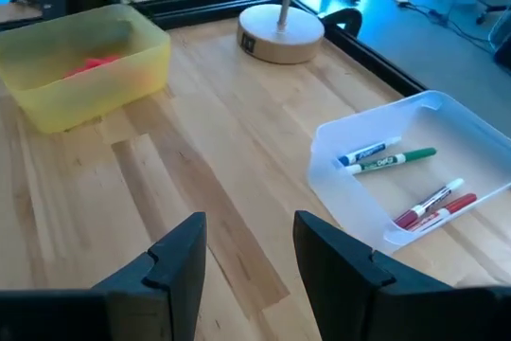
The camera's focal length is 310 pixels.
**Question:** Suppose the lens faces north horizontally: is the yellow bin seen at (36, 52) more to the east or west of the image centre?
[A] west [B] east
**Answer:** [A] west

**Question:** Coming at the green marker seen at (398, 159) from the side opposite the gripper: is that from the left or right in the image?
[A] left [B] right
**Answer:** [B] right

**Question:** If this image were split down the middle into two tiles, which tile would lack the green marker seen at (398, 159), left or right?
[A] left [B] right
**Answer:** [A] left

